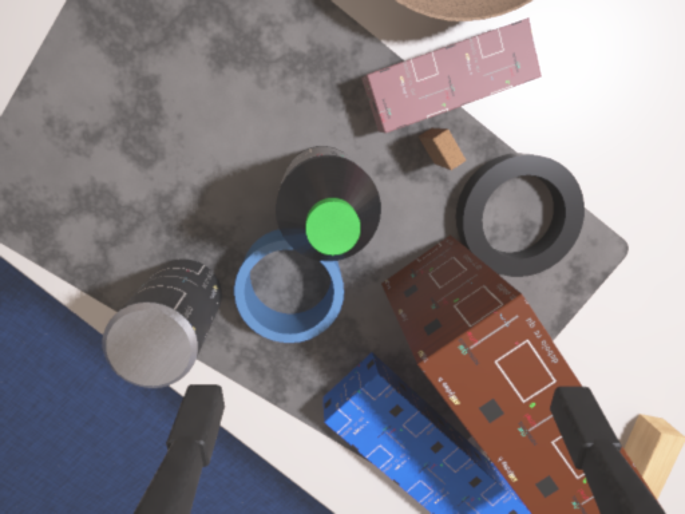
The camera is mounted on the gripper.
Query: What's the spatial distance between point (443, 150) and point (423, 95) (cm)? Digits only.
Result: 4.7
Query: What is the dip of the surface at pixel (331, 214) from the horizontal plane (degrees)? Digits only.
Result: 0
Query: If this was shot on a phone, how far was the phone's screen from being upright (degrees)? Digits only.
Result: 74
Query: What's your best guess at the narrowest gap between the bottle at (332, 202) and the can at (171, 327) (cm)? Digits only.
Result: 9.2
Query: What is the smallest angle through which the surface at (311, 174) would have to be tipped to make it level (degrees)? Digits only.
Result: 59
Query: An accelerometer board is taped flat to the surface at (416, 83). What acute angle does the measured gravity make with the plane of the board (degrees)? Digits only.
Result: 90
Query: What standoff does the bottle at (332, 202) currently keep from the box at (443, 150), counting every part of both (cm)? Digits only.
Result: 6.0
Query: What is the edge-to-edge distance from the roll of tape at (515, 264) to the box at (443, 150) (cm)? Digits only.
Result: 2.9
